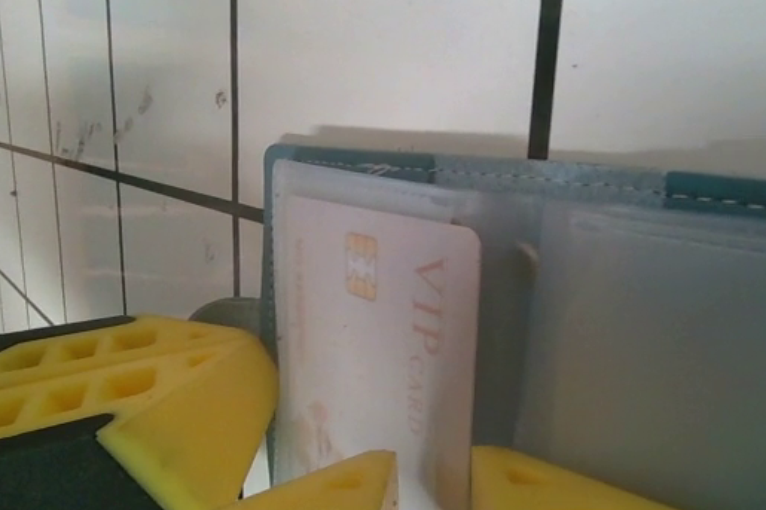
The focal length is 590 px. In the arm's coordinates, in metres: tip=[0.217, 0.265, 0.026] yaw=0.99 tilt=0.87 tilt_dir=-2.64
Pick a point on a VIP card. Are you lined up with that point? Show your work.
VIP card: pixel (378, 330)
Where the gripper would land if lowered straight down: (441, 475)
Offset right in the image: about -0.015 m
Offset up in the image: about 0.021 m
Image right, in the arm's axes = (cos(yaw), sin(yaw)) = (cos(0.99), sin(0.99)) = (0.549, 0.836)
Image up, in the arm's axes = (-sin(yaw), cos(yaw)) = (-0.836, 0.549)
Move = offset right * image right + offset up * image up = -0.015 * (0.549, 0.836) + 0.021 * (-0.836, 0.549) = (-0.026, -0.001) m
Target = tip + move = (0.217, 0.265) + (-0.026, -0.001) = (0.191, 0.264) m
Length of the move = sqrt((-0.026)^2 + (-0.001)^2) = 0.026 m
Lined up (within 0.02 m)? 0.026 >= 0.02, so no
